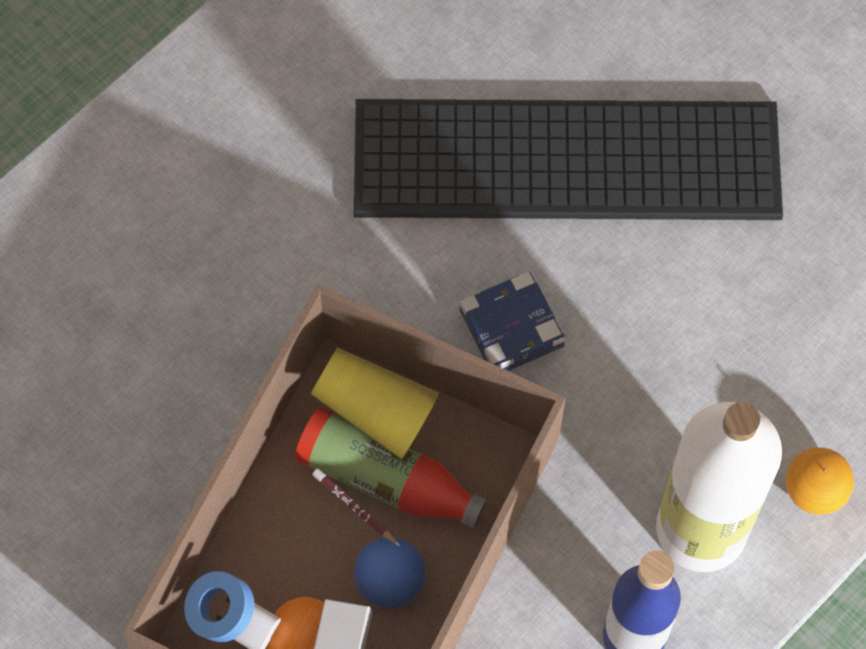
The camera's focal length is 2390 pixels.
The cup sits 7 feet from the camera.
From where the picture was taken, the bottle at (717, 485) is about 7 feet away.
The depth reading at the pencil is 7 feet.
